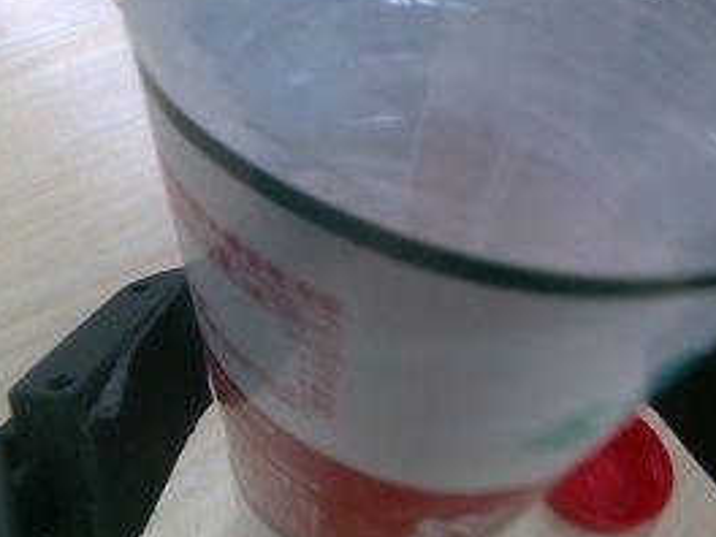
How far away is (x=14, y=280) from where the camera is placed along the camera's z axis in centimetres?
17.8

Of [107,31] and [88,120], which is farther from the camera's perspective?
[107,31]

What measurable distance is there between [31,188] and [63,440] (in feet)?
0.543

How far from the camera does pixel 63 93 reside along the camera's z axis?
0.770ft

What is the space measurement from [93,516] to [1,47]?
25.5 cm

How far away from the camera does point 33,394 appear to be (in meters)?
0.064

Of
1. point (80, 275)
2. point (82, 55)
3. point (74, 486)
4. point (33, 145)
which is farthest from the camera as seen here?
point (82, 55)

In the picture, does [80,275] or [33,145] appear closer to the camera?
[80,275]

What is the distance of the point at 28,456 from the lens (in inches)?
2.55

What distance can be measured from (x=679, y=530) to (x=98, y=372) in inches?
5.78

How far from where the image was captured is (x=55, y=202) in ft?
0.653

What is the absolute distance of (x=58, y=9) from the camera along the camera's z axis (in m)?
0.273

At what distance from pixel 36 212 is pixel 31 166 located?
0.024 m

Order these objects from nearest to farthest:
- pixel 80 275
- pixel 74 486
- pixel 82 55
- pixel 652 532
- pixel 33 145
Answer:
pixel 74 486 → pixel 652 532 → pixel 80 275 → pixel 33 145 → pixel 82 55

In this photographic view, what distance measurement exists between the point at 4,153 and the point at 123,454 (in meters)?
0.184

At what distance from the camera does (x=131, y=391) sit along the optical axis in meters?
0.072

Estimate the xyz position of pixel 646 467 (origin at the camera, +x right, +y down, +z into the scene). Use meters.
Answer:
(0.075, 0.052, 0.151)

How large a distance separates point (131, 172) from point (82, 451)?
0.538 feet

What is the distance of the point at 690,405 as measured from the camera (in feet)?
0.279

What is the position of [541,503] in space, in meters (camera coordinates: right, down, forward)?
(0.047, 0.060, 0.149)

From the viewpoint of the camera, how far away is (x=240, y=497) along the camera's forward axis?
14.4 centimetres

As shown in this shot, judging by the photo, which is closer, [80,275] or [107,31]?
[80,275]

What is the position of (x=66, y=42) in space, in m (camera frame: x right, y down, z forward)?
(-0.128, -0.100, 0.257)
